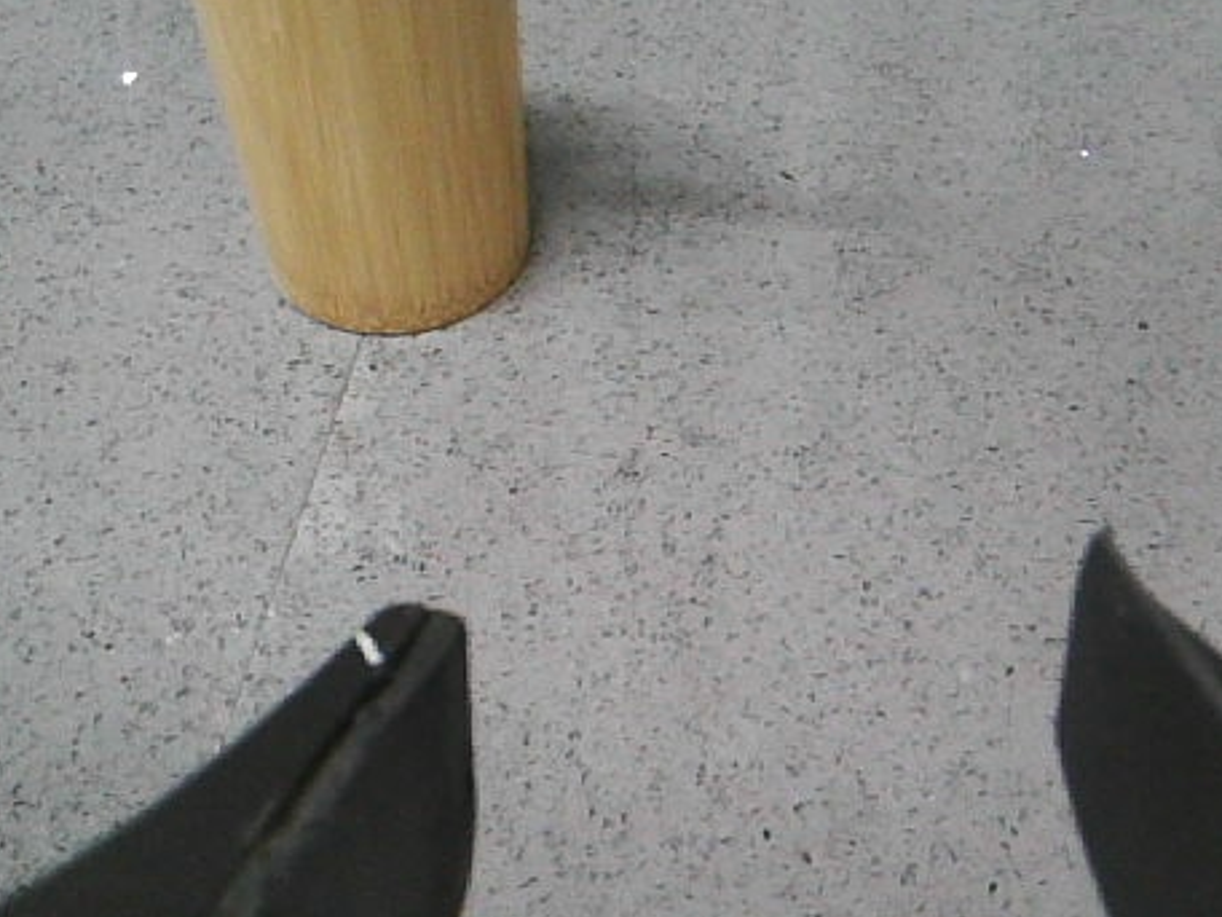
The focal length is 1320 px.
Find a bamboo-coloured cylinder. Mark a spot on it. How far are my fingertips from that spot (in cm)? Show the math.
Where the fingertips would meet: at (767, 690), depth ~ 11.7 cm
Bamboo-coloured cylinder: at (357, 25), depth ~ 31.2 cm
Ahead = object depth - fingertip depth = 31.2 - 11.7 = 19.5 cm
Right of the fingertips ~ -9.2 cm
Down from the fingertips ~ -10.3 cm
Straight-line distance = sqrt(ahead**2 + right**2 + down**2) = sqrt(19.5**2 + (-9.2)**2 + (-10.3)**2) = 23.9 cm
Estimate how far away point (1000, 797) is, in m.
0.311
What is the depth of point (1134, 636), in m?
0.100
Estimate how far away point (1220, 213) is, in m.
0.452
